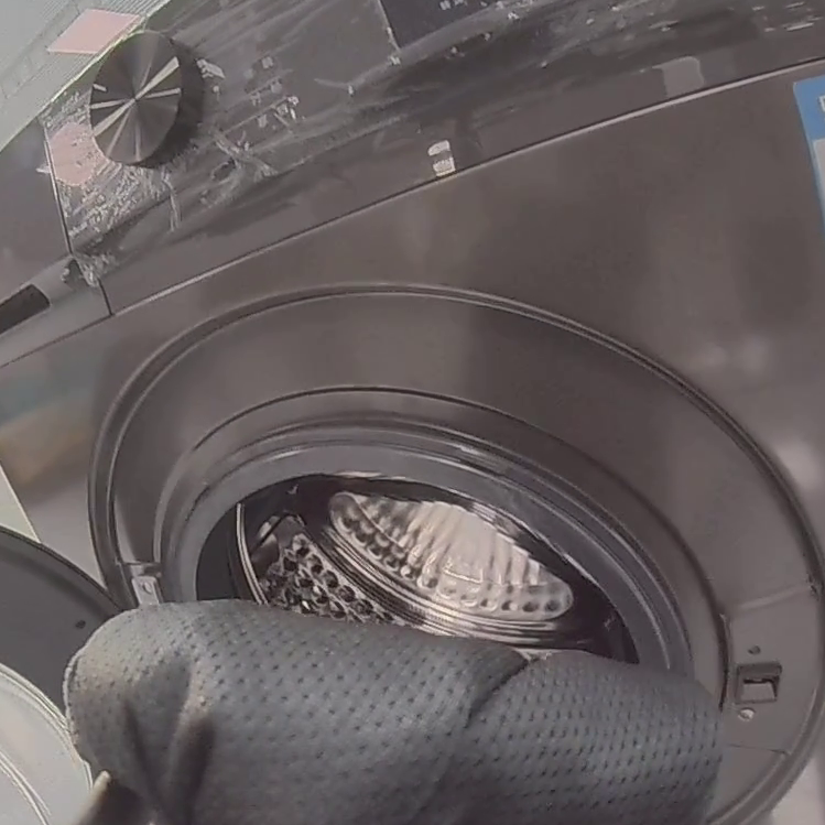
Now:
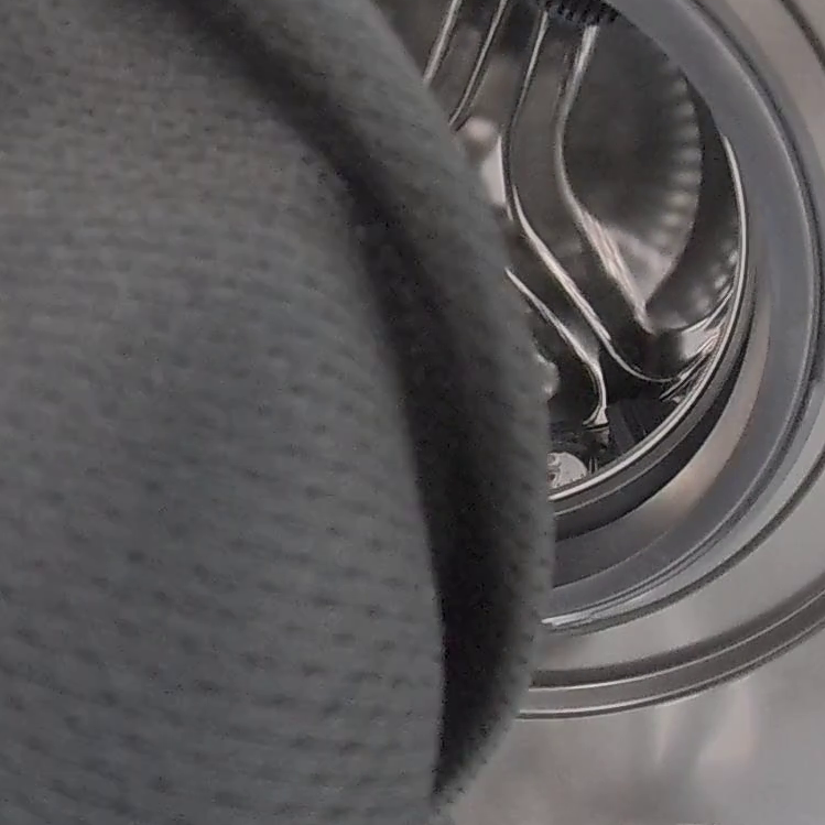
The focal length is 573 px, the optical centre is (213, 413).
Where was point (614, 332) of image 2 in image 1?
hidden
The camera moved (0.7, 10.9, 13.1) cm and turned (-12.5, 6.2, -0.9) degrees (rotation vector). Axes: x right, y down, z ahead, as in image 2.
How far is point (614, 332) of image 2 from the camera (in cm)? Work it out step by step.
Match in image 1: hidden, so can't triangulate
Estimated depth ≈ 41.5 cm
